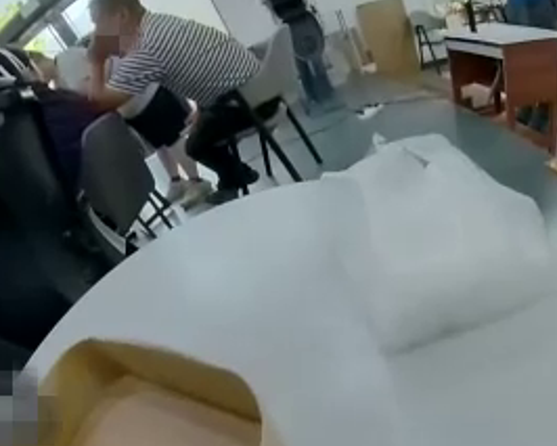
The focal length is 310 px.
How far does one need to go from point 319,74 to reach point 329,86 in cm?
17.9

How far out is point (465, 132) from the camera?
178.9cm

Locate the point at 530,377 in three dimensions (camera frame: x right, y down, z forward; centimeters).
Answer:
(10.8, 5.5, 10.3)

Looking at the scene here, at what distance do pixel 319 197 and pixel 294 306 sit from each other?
0.123 m

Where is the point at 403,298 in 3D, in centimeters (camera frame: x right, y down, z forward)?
(5.6, 3.1, 13.4)

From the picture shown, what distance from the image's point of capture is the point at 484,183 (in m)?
0.160

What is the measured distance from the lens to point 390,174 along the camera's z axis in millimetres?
189

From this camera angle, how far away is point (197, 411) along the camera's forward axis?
0.454ft

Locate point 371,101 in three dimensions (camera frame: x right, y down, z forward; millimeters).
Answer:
(774, -1046, 2746)

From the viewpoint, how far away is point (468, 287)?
5.07 inches

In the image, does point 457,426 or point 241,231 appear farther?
point 241,231

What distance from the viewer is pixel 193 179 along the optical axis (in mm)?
2550

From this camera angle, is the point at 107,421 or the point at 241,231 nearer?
the point at 107,421

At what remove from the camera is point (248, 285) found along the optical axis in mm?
226

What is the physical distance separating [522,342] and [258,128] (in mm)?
1505

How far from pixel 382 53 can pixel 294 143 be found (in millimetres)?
2313

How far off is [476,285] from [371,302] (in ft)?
0.167

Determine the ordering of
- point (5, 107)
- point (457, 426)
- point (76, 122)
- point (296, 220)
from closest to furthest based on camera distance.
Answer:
1. point (457, 426)
2. point (296, 220)
3. point (5, 107)
4. point (76, 122)

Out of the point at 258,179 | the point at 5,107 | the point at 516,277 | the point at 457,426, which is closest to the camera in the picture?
the point at 457,426

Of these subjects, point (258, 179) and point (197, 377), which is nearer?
point (197, 377)

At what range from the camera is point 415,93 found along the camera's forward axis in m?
2.646

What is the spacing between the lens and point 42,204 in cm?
66.7

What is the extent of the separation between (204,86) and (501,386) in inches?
58.57
